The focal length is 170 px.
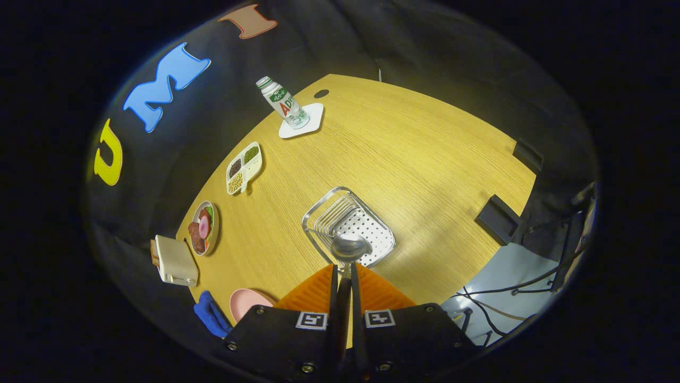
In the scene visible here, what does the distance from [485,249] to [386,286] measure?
19.8 cm

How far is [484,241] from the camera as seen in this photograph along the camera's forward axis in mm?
190

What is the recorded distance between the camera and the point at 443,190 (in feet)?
0.848

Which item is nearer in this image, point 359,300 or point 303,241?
point 359,300

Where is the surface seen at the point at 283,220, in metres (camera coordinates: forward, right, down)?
(0.348, -0.129, 0.053)

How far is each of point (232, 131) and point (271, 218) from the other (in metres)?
0.516

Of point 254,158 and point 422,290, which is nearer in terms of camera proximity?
point 422,290

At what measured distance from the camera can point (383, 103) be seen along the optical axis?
413mm

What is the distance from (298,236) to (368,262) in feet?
0.477

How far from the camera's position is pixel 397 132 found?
351 millimetres

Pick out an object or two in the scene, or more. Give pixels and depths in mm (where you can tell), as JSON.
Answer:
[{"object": "blue cloth", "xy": [211, 315]}, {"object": "metal spoon", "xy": [349, 247]}, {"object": "toaster", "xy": [175, 260]}, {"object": "pink plate", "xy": [247, 301], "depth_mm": 285}, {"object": "divided snack tray", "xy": [243, 167], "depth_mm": 473}, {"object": "bottle", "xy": [282, 102], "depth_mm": 380}]

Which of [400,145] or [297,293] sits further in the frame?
[400,145]

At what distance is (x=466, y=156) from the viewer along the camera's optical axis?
26.7cm

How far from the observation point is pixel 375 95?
17.43 inches

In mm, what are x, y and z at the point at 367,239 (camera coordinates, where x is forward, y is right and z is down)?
(266, 36, 73)

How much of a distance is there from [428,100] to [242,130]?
0.700m

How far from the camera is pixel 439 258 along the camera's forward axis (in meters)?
0.213

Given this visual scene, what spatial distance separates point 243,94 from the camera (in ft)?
1.576
